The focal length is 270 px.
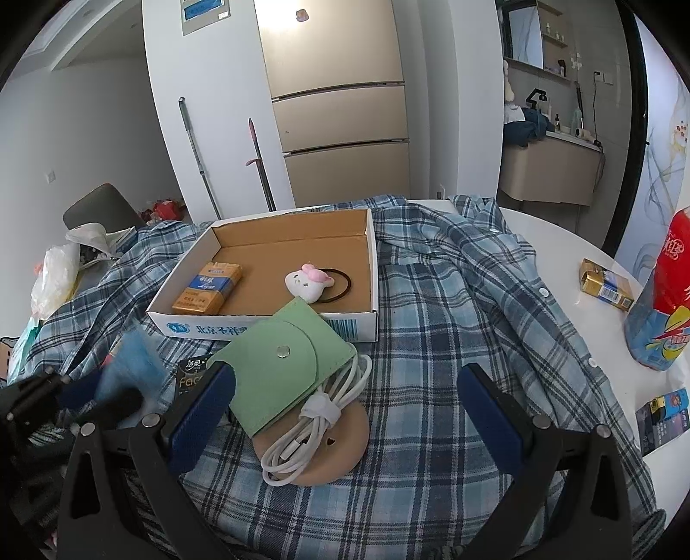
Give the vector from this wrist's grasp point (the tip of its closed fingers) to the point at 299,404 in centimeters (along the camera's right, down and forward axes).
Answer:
(-3.1, 4.3, 3.7)

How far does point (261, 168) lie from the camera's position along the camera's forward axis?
3.886ft

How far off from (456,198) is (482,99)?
900 mm

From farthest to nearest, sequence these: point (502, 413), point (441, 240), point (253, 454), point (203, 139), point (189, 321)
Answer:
point (203, 139) → point (441, 240) → point (189, 321) → point (253, 454) → point (502, 413)

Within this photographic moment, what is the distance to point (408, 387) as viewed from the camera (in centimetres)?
18.8

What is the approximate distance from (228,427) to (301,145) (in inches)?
41.25

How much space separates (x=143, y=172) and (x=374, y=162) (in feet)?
9.748

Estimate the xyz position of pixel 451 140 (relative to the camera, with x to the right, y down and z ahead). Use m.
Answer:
(0.523, -0.720, 1.072)

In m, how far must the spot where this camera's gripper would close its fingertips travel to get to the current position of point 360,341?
0.099

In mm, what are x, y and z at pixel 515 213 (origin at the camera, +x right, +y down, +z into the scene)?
(303, -132, 383)

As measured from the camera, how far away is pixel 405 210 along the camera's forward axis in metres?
0.362

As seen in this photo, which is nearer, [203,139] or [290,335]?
[290,335]

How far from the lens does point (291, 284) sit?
266 mm

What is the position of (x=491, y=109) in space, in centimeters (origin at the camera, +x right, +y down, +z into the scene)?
(66.5, -80.6, 85.4)

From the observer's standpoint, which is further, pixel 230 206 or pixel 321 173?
pixel 230 206

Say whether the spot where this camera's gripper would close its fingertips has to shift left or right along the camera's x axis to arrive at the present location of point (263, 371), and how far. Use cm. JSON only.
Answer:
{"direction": "left", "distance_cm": 5.7}

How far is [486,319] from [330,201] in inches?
39.97

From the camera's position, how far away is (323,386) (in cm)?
16.9

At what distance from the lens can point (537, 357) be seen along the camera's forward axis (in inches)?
6.13

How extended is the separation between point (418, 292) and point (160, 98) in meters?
1.944

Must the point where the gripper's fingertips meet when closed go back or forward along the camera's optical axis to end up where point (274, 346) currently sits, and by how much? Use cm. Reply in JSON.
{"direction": "forward", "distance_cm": 5.6}

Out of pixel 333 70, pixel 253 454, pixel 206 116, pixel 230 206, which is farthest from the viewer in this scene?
pixel 230 206

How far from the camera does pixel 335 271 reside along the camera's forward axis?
304 millimetres

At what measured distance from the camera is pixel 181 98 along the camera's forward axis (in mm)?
1099

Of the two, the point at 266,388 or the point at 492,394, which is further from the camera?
the point at 266,388

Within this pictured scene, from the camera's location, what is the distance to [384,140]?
3.092 feet

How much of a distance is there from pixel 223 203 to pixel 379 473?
185.6 cm
